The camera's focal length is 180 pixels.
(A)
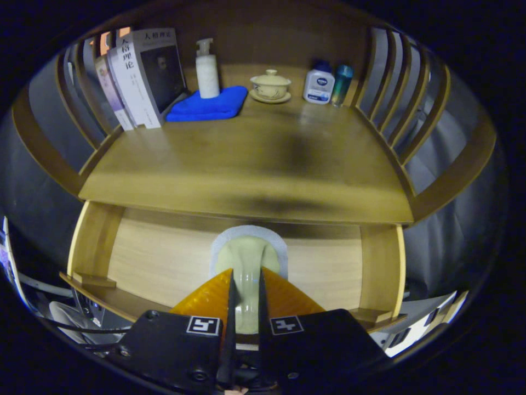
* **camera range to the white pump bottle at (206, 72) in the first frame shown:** 260 millimetres
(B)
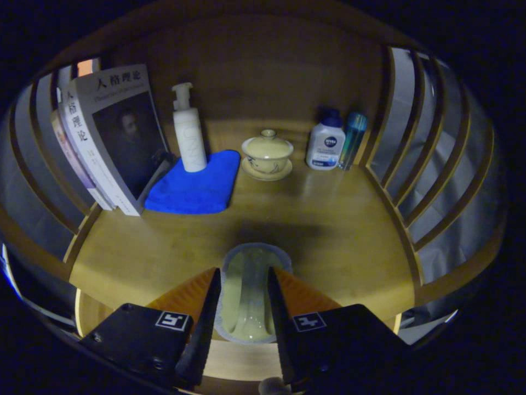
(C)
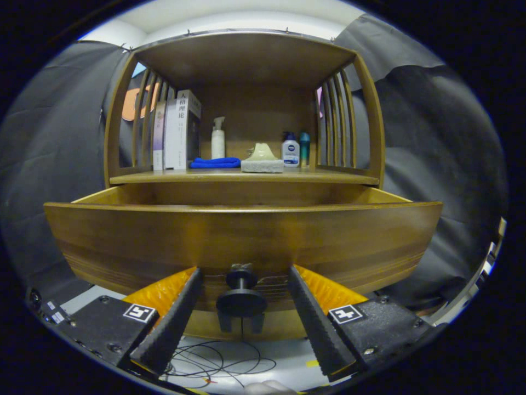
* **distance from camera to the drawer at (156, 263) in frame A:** 245 millimetres
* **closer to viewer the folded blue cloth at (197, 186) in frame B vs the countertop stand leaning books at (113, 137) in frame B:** The countertop stand leaning books
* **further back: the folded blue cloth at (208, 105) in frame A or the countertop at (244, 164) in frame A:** The folded blue cloth
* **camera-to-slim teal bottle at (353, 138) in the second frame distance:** 280 millimetres
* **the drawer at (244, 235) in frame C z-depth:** 132 millimetres
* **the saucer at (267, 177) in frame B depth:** 286 millimetres
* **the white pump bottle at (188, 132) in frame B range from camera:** 253 millimetres
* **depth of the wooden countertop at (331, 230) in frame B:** 227 millimetres
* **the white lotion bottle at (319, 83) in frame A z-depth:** 290 millimetres
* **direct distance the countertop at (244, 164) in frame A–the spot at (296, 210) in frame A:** 93 millimetres
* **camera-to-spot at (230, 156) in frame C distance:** 604 millimetres
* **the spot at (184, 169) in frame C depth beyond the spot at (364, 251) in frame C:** 259 millimetres
